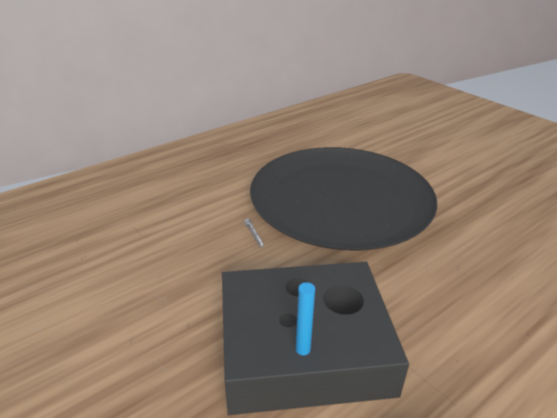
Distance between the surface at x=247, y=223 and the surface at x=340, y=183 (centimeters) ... 10.1
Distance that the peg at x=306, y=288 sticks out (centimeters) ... 4.3
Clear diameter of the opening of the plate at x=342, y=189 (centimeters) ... 15.2
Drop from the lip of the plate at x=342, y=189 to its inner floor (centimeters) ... 1.0
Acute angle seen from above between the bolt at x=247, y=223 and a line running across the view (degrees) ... 68
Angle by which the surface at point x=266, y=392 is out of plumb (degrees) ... 0
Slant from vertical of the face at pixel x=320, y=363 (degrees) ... 90
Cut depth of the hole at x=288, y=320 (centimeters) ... 0.5
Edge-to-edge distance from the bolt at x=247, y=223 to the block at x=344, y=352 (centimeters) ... 5.1
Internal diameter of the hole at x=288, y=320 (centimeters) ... 1.0
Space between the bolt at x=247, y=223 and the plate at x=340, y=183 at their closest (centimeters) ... 0.8
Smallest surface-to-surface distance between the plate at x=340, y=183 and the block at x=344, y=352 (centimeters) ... 3.1
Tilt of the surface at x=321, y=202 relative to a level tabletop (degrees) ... 0
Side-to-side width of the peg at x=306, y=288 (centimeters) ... 0.7
